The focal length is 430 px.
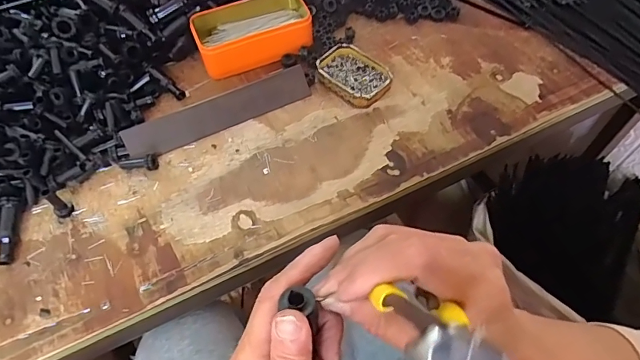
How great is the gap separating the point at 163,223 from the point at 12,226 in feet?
0.475

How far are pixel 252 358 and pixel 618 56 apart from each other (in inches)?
21.09

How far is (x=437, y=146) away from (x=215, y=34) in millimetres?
319

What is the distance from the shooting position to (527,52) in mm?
532

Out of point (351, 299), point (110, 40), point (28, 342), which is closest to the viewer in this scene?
point (351, 299)

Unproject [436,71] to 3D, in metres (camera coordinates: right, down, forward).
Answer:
(0.144, -0.134, 0.530)

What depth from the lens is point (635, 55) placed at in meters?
0.498

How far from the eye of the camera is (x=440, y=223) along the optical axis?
120.6cm

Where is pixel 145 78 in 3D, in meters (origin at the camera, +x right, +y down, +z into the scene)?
(-0.208, -0.121, 0.512)

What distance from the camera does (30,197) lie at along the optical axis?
445 mm

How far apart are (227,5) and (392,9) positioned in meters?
0.217

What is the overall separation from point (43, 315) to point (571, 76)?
1.996 feet

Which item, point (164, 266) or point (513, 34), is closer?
point (164, 266)

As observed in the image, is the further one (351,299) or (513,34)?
(513,34)

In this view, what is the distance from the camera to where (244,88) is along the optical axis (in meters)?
0.496

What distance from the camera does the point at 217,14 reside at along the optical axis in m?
0.553

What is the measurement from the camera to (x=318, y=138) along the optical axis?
0.489 meters

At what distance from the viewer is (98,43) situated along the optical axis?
1.706ft

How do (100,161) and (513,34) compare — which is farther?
(513,34)

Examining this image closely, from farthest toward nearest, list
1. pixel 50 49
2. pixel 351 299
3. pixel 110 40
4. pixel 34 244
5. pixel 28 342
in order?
1. pixel 110 40
2. pixel 50 49
3. pixel 34 244
4. pixel 28 342
5. pixel 351 299

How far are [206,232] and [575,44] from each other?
1.599ft

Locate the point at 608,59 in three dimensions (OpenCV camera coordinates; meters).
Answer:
(0.343, -0.143, 0.510)

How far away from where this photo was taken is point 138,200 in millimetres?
452
